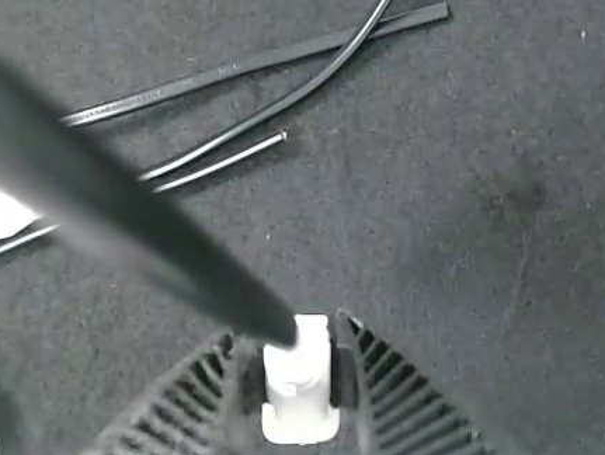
Q1. For the spot at pixel <136, 295> and the small white plug at <299, 403>, which is farther from the camera?
A1. The spot at pixel <136, 295>

Q2. Looking at this photo, what's the depth of the spot at pixel <229, 121>? A rough figure will do.
A2. 20 centimetres

Q3. I want to know how far the spot at pixel <490, 347> is from the camera. A rough figure will do.
A3. 17 centimetres

